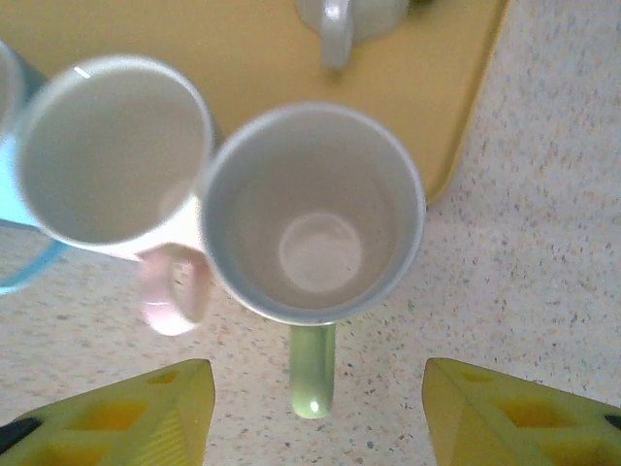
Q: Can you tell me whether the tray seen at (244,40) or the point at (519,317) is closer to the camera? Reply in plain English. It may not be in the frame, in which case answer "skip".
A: Of the point at (519,317) and the tray seen at (244,40), the one nearer the lens is the point at (519,317).
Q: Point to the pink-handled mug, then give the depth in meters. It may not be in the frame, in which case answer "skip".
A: (112,155), 0.195 metres
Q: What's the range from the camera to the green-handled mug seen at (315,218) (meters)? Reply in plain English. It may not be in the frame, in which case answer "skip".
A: The green-handled mug seen at (315,218) is at a depth of 0.241 metres.
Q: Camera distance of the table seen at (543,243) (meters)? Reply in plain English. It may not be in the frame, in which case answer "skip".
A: The range from the camera to the table seen at (543,243) is 0.229 metres.
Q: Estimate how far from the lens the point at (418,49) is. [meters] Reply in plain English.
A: From where the picture was taken, the point at (418,49) is about 0.259 metres away.
